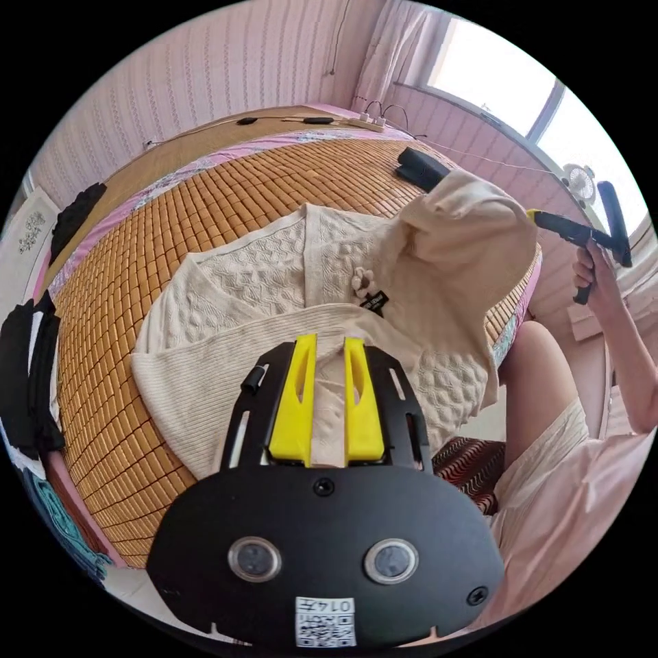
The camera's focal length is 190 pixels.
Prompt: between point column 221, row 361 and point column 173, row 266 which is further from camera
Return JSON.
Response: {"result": "point column 173, row 266"}

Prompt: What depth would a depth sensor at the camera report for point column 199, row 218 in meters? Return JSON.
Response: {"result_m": 0.311}

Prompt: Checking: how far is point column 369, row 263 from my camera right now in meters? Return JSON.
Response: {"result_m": 0.300}

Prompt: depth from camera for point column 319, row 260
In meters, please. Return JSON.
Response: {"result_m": 0.291}

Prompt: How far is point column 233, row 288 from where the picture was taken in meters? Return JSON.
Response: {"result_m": 0.261}

